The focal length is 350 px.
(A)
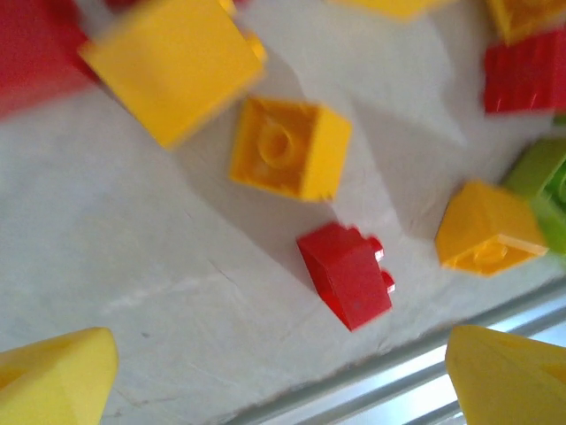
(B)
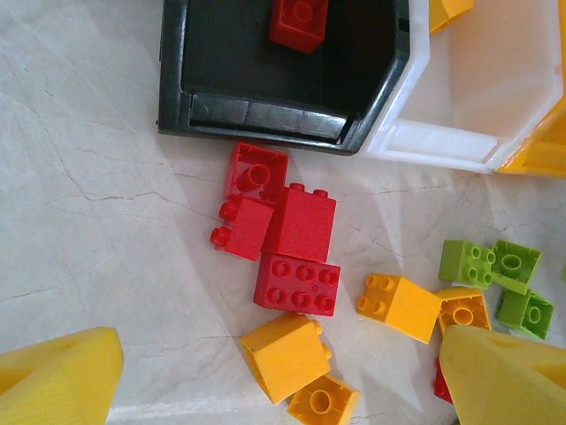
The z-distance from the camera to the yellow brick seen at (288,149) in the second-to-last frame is 118 millimeters.
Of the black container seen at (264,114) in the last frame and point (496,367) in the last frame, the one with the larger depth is the black container seen at (264,114) in the last frame.
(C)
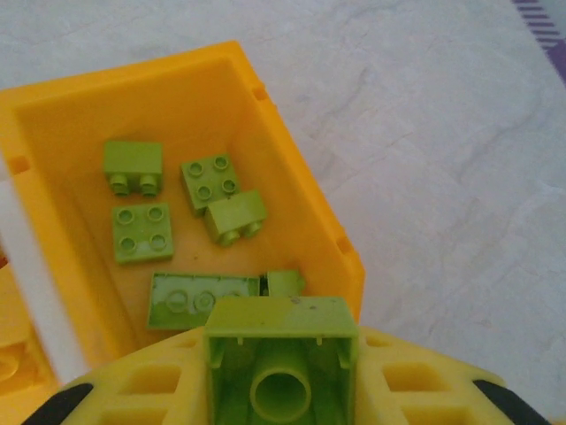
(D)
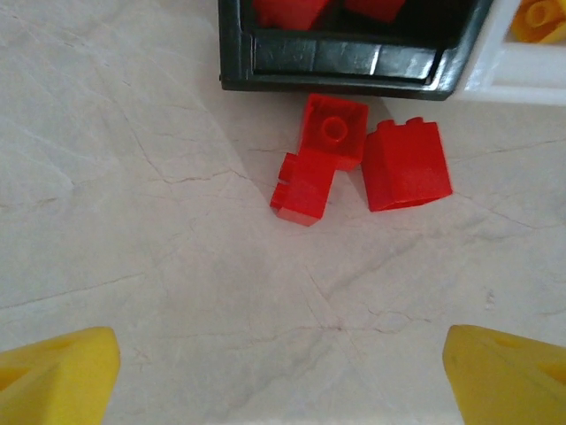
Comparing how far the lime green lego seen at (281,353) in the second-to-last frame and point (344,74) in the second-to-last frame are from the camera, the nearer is the lime green lego seen at (281,353) in the second-to-last frame.
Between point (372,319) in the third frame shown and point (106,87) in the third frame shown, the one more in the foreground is point (106,87) in the third frame shown.
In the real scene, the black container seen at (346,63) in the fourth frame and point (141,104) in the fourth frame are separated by 112 millimeters, point to point.
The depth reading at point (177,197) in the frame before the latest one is 227 millimeters.
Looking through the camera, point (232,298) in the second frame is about 214 millimeters away.
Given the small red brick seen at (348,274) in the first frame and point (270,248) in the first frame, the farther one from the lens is point (270,248) in the first frame.
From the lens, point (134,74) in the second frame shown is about 204 millimeters away.
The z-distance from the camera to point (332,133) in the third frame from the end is 207 millimeters.
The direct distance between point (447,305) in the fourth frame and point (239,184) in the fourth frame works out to 134 millimeters.
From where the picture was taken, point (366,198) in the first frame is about 155 millimeters away.
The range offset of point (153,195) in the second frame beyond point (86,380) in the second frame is 125 millimeters.
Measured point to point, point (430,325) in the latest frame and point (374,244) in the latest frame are 53 millimeters apart.
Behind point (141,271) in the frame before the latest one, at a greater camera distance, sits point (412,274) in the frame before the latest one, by 59 millimeters.
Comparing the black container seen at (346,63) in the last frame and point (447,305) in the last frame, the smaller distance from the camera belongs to the black container seen at (346,63) in the last frame.
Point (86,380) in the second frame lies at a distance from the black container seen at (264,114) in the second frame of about 150 millimeters.
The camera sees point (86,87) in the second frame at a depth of 194 millimeters.
